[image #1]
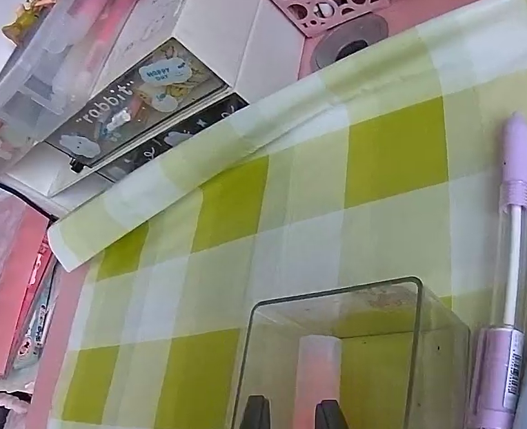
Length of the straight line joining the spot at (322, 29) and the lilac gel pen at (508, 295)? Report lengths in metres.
0.235 metres
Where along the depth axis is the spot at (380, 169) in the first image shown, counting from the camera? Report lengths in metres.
0.245 metres
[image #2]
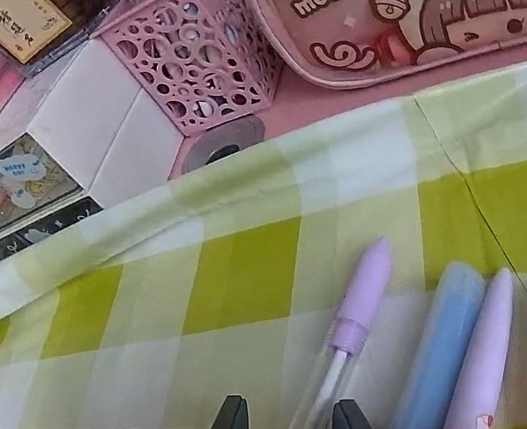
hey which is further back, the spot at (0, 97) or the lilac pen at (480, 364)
The spot at (0, 97)
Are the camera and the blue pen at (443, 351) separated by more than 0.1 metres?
Yes
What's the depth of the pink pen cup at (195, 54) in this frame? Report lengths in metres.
0.291 metres
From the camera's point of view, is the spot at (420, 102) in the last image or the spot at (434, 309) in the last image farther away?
The spot at (420, 102) in the last image
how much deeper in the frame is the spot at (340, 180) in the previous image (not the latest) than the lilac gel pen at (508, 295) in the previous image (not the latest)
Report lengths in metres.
0.093 metres
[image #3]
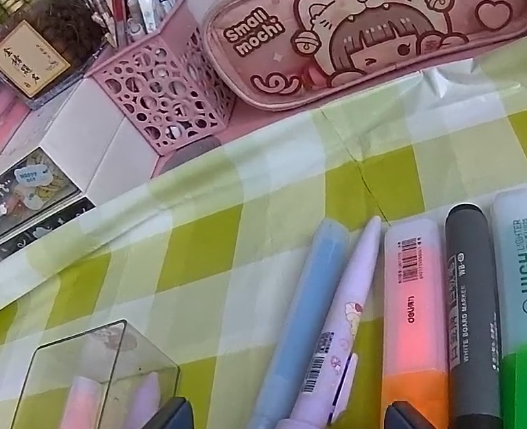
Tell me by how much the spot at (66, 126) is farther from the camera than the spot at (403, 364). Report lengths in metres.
0.167 metres
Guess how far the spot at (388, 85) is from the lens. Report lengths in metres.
0.287 metres
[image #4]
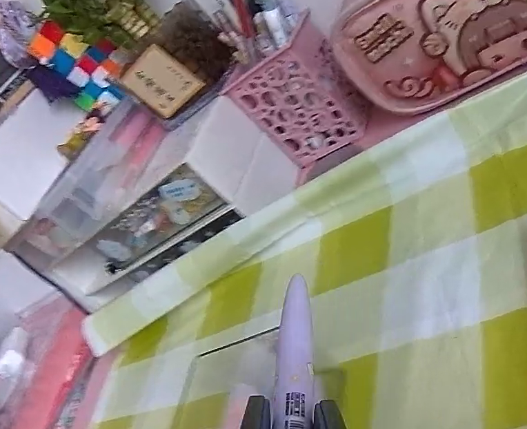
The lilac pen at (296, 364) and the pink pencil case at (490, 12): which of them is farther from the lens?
The pink pencil case
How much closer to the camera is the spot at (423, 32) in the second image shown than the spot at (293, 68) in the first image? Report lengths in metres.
0.096 metres
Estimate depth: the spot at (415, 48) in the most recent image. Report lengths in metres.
0.317 metres
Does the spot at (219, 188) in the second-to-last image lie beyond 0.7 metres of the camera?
No
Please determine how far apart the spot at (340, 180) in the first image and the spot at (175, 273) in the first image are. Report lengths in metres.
0.121 metres
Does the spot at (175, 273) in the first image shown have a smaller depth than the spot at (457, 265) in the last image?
No
